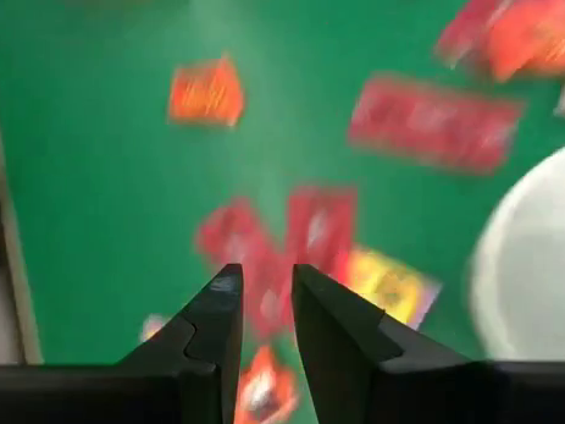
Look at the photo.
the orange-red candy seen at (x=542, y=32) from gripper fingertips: 0.304 m
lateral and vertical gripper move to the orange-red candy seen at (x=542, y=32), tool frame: right: 0.203 m, then up: 0.083 m
